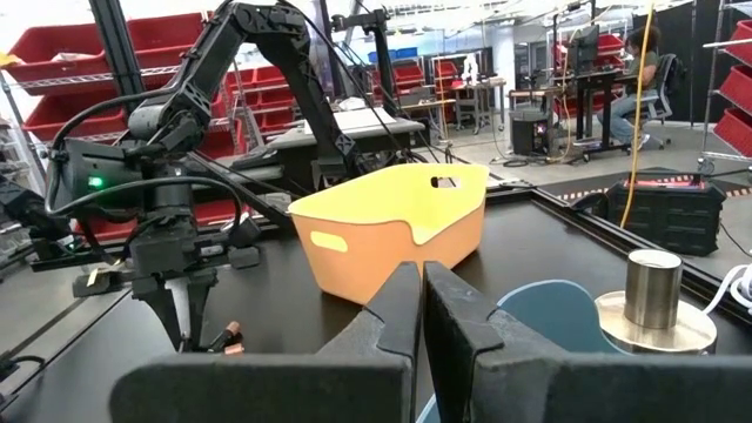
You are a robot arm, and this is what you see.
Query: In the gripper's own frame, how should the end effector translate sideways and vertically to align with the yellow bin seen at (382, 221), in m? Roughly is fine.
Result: left: 0.01 metres, down: 0.10 metres
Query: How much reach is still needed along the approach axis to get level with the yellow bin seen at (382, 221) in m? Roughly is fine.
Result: about 0.28 metres
